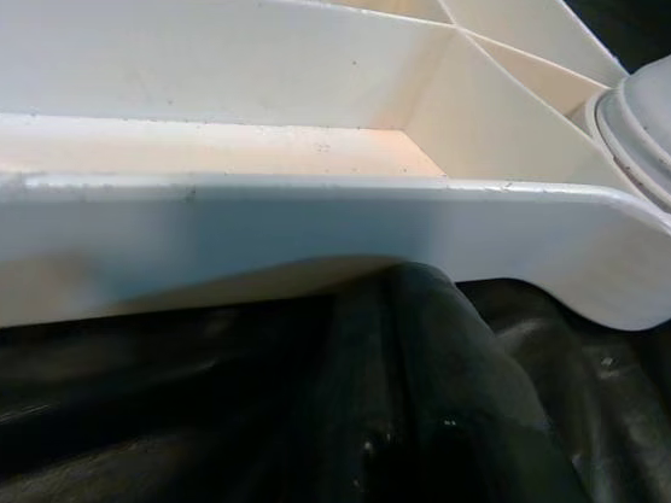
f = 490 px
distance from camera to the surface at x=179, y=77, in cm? Approximately 10.0 cm.
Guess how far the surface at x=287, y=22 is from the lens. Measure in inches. I'd say 3.8 in.
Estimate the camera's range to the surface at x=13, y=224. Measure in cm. Maybe 5.4 cm.
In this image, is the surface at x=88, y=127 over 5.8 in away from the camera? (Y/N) N.
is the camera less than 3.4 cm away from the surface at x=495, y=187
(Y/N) N.
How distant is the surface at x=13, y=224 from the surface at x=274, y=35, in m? I get 0.065 m.
